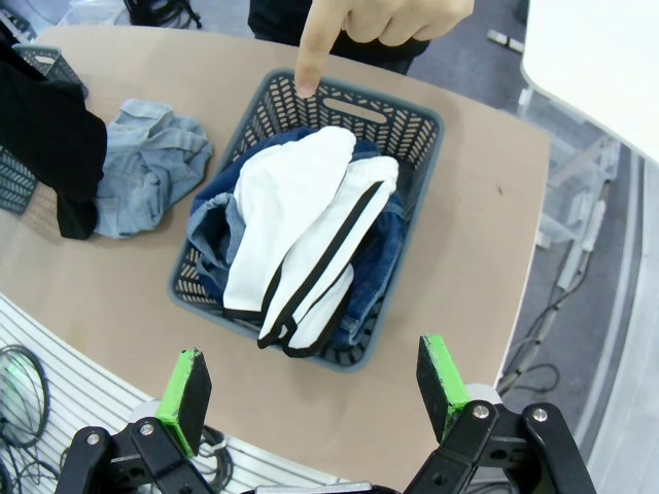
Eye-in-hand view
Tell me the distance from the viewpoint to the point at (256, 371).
47.1 centimetres or so.
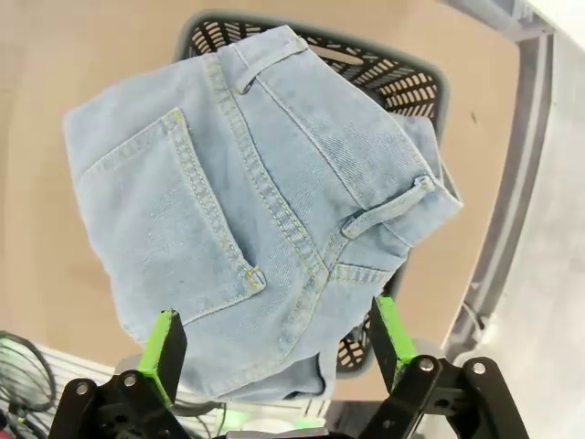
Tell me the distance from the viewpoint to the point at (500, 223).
141.7 centimetres or so.
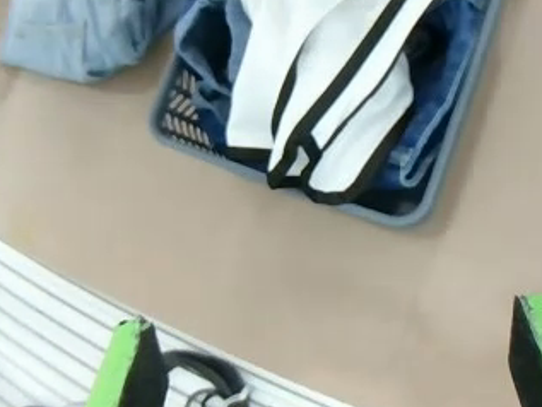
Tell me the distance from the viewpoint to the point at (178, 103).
48.8 centimetres or so.
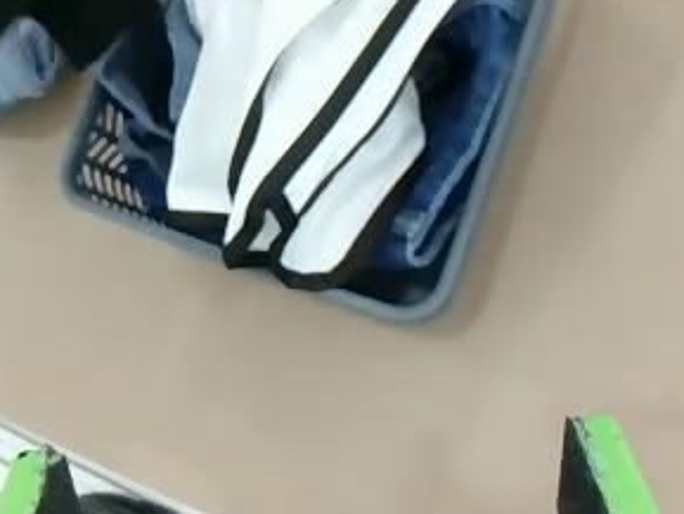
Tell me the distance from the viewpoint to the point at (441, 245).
42.8 centimetres or so.
